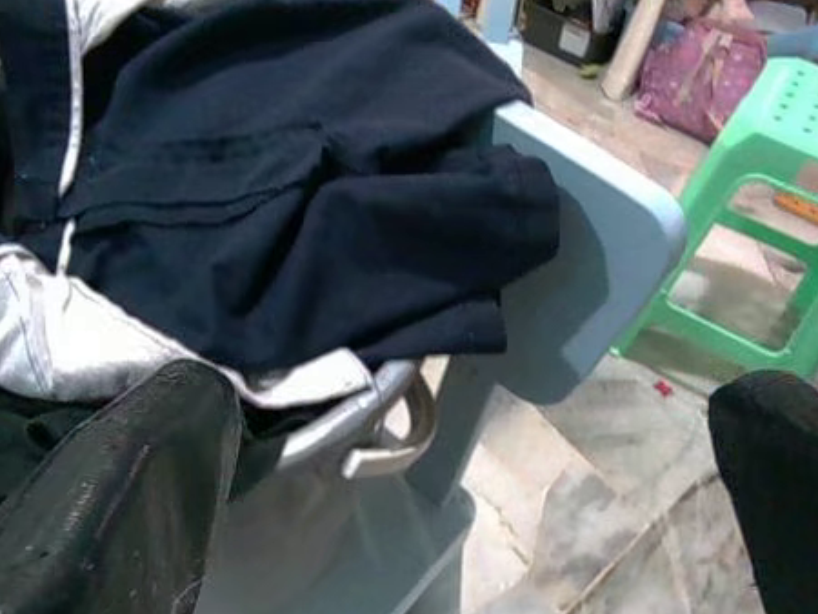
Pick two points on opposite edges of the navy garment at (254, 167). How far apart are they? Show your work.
Physical size ~ 27.6 cm
Edge pixels: (16, 178), (524, 156)
Apparent size = sqrt((524 - 16)**2 + (178 - 156)**2) = 508 px
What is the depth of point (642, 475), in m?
1.05
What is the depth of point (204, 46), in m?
0.41
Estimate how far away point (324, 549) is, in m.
0.56
